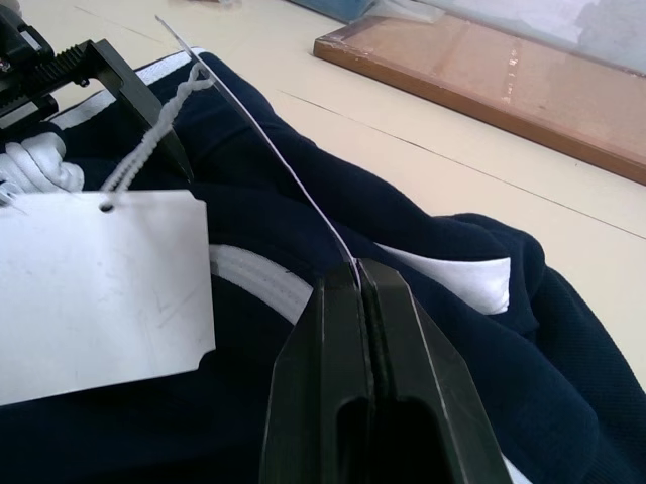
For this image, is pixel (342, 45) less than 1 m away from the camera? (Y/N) Y.
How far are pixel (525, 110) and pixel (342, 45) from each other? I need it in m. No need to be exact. The distance is about 0.19 m.
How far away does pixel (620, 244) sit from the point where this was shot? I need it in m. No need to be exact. Estimated at 0.26 m.
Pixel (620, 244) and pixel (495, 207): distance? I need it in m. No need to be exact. Roughly 0.08 m.
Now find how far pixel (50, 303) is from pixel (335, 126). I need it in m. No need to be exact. approx 0.25 m
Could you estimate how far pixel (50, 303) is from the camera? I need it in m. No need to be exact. That's 0.12 m.
